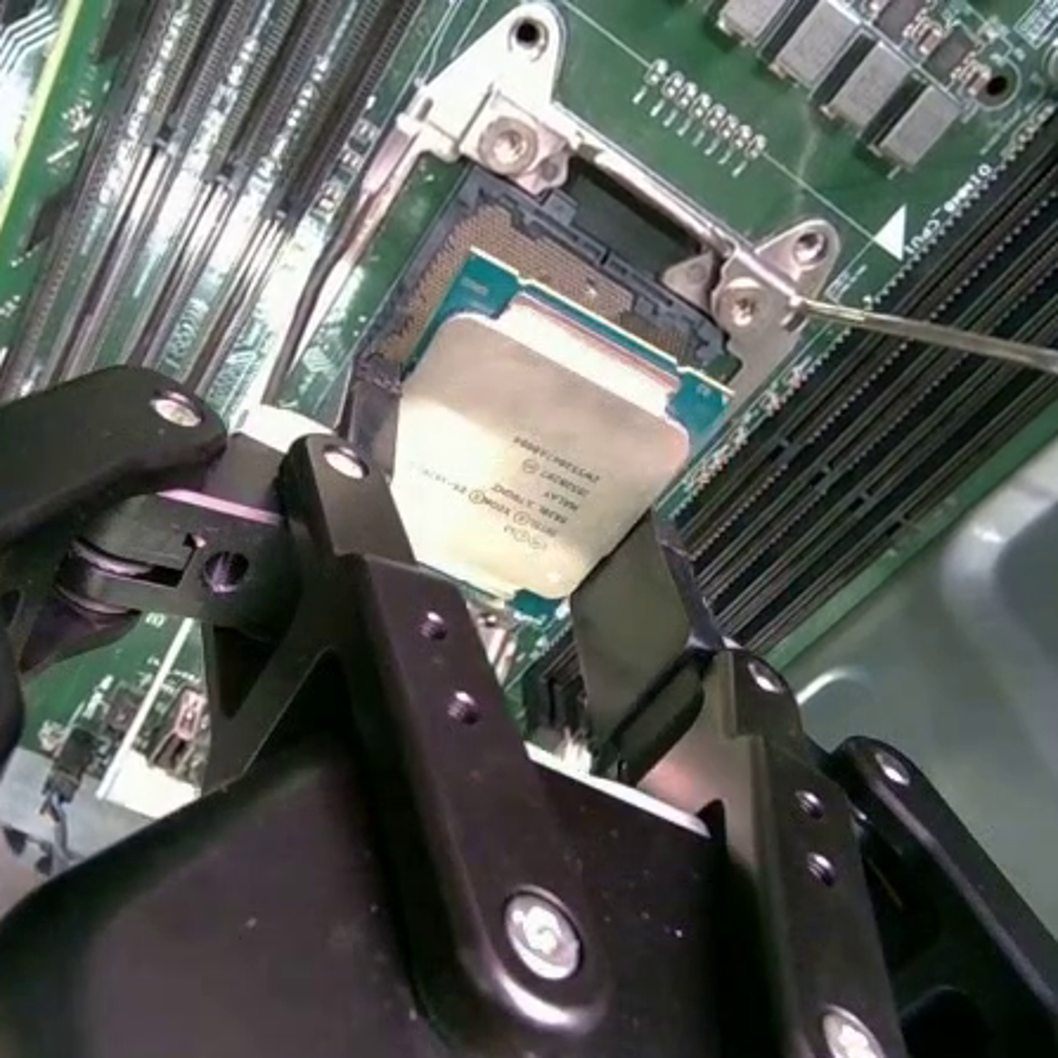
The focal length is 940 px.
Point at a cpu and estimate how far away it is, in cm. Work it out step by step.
Location: (533, 467)
Endpoints: (404, 378), (642, 511)
Span in pixels = √((642 − 404)² + (511 − 378)²) = 273 px
Real span ≈ 4.4 cm
Depth = focal length × real span ÷ span in pixels = 940 × 4.4 ÷ 273 = 15.2 cm
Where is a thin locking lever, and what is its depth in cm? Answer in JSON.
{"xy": [995, 351], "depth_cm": 11.5}
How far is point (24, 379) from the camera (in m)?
0.163
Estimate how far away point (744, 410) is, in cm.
16.8
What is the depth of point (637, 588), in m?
0.144
